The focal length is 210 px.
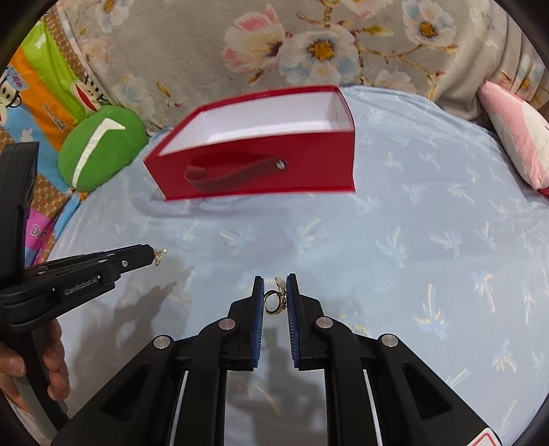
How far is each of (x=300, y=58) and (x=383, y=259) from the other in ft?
1.731

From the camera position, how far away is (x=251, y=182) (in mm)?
301

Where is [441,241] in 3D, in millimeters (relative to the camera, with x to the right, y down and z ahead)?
(200, 13, 200)

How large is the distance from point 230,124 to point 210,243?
34.6cm

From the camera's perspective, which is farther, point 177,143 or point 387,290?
point 177,143

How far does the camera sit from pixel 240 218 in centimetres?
28.6

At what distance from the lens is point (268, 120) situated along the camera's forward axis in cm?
45.3

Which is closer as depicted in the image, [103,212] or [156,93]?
[103,212]

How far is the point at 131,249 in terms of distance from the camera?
14.9 cm

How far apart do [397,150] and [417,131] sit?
0.118 metres

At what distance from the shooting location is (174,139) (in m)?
0.365

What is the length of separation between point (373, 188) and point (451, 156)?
238 millimetres

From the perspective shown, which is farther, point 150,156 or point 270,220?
point 150,156

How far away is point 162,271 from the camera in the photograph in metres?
0.250

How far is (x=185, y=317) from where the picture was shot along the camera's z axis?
0.667 ft

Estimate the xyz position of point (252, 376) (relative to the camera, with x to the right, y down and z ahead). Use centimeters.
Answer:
(-2.1, 12.8, 15.5)

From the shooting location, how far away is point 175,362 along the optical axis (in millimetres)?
58

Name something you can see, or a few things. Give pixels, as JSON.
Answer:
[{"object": "gold ring-shaped earring", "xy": [275, 302]}]
